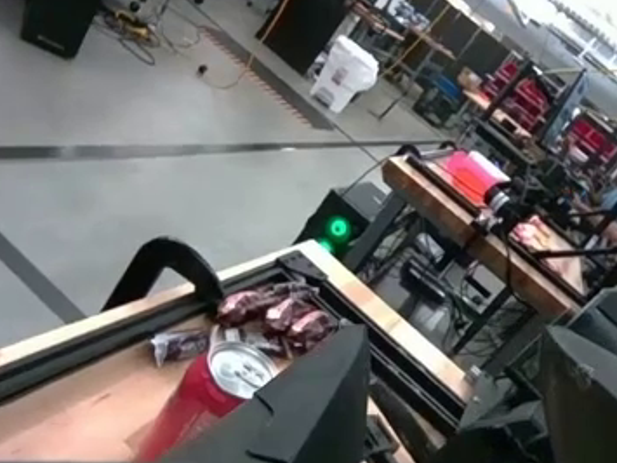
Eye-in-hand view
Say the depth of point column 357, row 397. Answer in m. 0.086 m.
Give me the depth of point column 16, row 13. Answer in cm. 338.5 cm.
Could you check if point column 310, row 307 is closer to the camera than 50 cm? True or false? False.
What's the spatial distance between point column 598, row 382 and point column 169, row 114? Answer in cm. 353.2 cm.
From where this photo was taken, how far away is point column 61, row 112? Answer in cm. 278.3 cm.
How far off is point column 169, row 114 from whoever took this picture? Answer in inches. 135.4 in.
